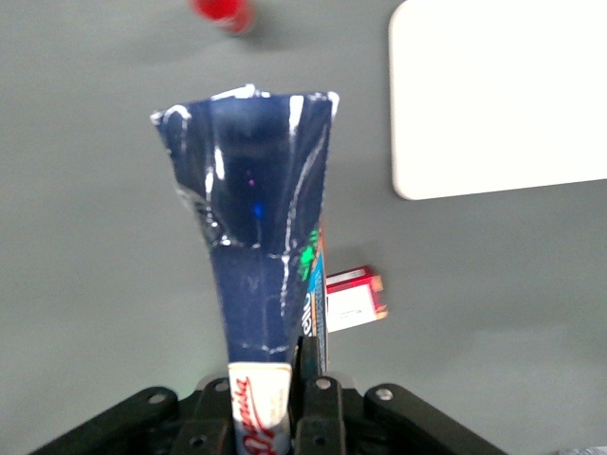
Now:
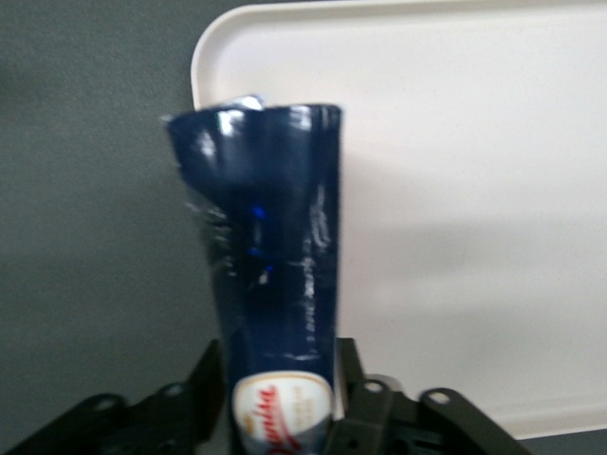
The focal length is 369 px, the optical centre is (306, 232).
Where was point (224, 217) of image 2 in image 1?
moved
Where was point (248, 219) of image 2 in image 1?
moved
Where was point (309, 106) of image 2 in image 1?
moved
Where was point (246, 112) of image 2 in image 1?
moved
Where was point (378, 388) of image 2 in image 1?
on the gripper
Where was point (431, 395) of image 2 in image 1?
on the gripper
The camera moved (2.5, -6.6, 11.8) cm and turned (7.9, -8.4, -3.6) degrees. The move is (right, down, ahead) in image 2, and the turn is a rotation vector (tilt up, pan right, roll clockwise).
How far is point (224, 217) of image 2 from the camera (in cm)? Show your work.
Same point in image 1: it moved, so can't triangulate
Estimated depth: about 9.9 cm
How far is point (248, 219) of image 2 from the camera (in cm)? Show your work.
Same point in image 1: it moved, so can't triangulate
Estimated depth: about 9.8 cm
